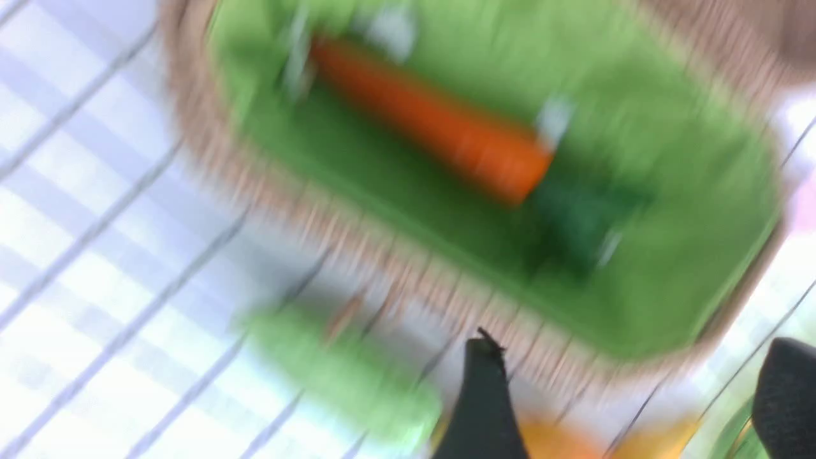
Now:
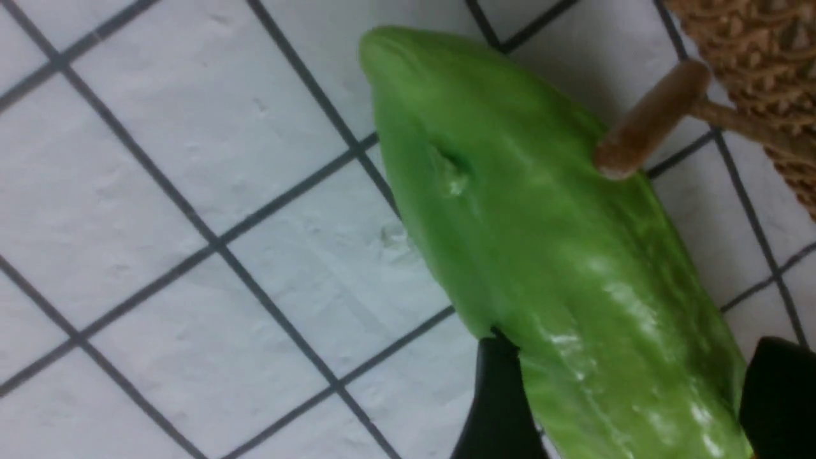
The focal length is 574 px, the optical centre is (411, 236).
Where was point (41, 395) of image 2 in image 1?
out of view
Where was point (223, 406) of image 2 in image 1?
out of view
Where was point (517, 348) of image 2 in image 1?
on the gripper
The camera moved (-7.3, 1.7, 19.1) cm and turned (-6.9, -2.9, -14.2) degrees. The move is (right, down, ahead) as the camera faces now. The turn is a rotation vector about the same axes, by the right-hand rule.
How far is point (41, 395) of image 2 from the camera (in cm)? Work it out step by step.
Match in image 1: out of view, so can't triangulate
Depth by eye ~ 13.5 cm
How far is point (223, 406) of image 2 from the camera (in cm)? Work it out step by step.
Match in image 1: out of view, so can't triangulate
Depth by eye ~ 14.4 cm
